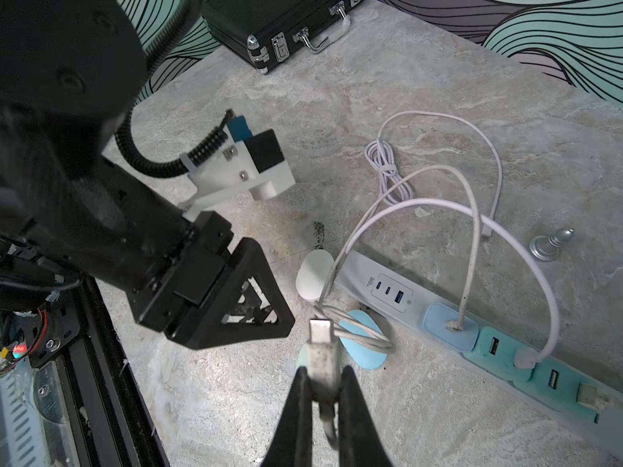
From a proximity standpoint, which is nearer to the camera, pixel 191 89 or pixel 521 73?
pixel 521 73

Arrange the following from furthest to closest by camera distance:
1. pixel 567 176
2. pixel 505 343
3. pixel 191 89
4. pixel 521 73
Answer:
1. pixel 191 89
2. pixel 521 73
3. pixel 567 176
4. pixel 505 343

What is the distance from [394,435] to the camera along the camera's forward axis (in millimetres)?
262

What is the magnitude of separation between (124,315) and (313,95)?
0.44 m

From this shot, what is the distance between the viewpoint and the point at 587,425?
0.637 ft

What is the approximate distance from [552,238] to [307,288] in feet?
0.90

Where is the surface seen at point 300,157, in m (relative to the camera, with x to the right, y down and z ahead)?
(-0.016, -0.114, 0.420)

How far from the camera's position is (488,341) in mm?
214

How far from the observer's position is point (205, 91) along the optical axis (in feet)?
1.73

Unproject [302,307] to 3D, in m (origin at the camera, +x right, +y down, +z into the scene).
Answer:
(-0.010, 0.085, 0.325)

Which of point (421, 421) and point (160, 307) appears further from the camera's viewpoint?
point (421, 421)

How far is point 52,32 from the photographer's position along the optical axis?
0.08 m

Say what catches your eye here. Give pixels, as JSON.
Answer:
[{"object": "white cable", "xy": [363, 340]}]

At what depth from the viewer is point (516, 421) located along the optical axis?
0.818 feet

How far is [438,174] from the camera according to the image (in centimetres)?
36.6

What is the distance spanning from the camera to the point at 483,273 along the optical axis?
12.08 inches

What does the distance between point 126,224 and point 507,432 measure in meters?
0.36

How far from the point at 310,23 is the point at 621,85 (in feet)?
1.65
